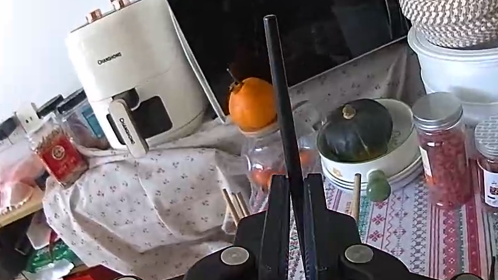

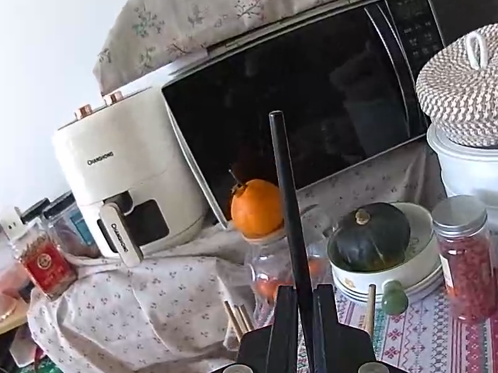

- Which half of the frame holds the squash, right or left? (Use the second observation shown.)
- Right.
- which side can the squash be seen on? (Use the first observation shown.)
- Right.
